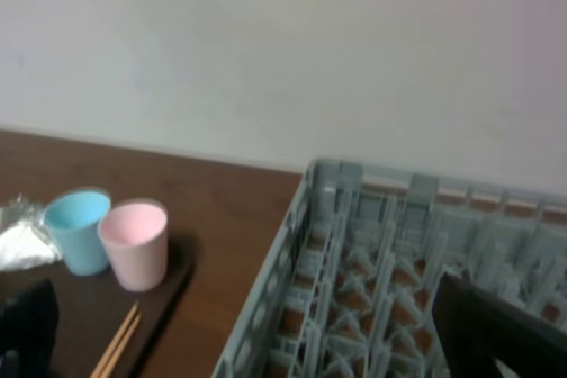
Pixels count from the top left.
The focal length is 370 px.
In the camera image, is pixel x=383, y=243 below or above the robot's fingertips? above
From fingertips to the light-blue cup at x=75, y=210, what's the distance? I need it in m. 0.421 m
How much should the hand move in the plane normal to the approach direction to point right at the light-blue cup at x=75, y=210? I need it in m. 0.218 m to the left, then 0.160 m down
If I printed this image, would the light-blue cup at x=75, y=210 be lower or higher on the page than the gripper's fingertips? higher
